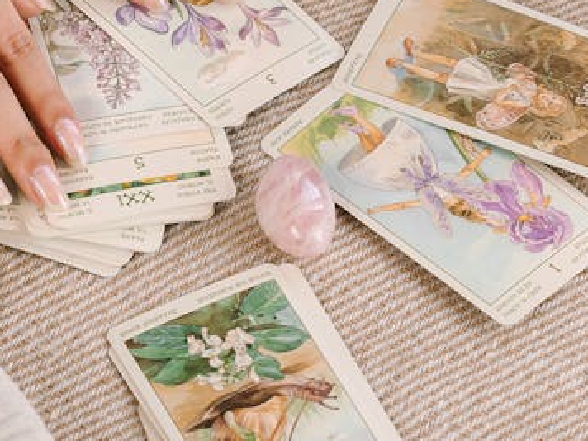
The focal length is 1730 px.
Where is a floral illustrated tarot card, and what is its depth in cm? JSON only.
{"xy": [451, 200], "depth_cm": 60.2}
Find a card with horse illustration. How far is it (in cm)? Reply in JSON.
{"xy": [276, 425], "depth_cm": 57.0}
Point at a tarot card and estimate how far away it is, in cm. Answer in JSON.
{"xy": [519, 81], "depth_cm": 62.3}
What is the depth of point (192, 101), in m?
0.624
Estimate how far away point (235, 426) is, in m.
0.570
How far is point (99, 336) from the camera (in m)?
0.593
